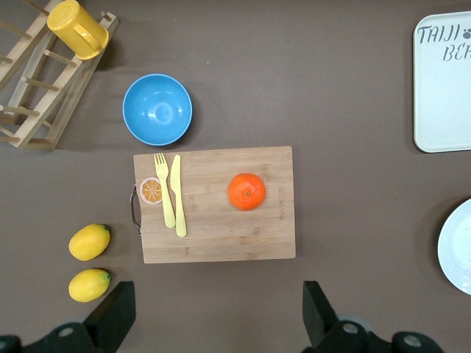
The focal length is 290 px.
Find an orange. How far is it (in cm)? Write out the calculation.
Location: (246, 189)
Opposite edges: (242, 173), (250, 209)
Size in the image = sqrt((250 - 242)^2 + (209 - 173)^2) = 37 px
Physical size: about 7.1 cm
Distance from the camera = focal length * physical size / size in the image = 290 * 7.1 / 37 = 55.6 cm
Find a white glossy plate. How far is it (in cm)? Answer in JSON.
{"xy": [455, 234], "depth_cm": 58.7}
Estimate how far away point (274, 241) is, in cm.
60.1
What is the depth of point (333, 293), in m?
0.621
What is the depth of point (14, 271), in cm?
64.7
